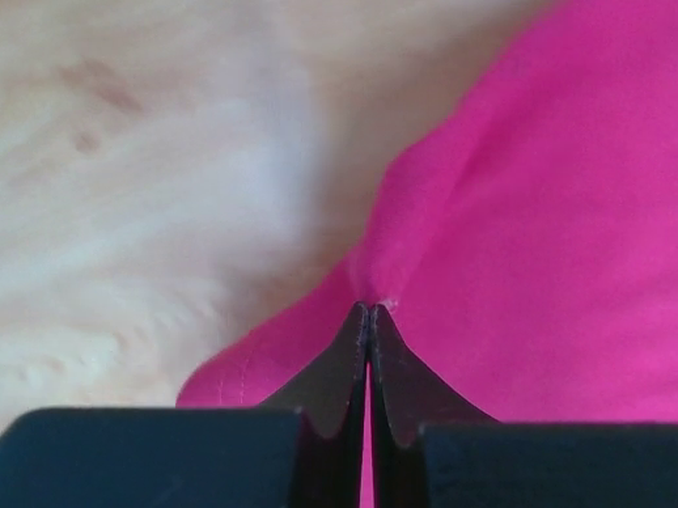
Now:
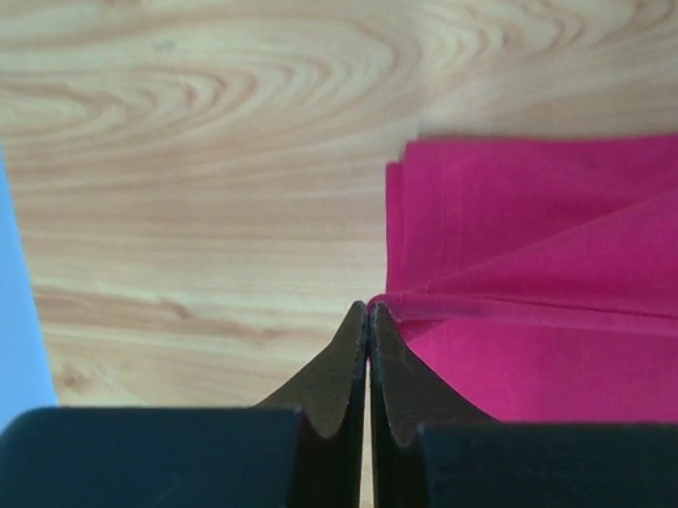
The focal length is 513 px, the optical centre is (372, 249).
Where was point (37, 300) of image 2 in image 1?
out of view
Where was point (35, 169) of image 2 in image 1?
out of view
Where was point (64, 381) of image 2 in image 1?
out of view
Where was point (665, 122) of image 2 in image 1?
hidden
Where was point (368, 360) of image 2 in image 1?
on the gripper
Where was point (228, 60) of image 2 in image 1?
out of view
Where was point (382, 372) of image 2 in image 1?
on the gripper
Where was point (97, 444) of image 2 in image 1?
on the gripper
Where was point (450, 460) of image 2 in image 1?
on the gripper
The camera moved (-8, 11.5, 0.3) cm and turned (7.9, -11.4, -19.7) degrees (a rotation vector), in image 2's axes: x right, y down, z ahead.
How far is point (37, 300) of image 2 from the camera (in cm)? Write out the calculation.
Match in image 1: out of view, so can't triangulate
Estimated depth ≈ 31.6 cm
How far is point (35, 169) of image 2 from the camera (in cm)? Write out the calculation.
Match in image 1: out of view, so can't triangulate
Estimated depth ≈ 29.1 cm
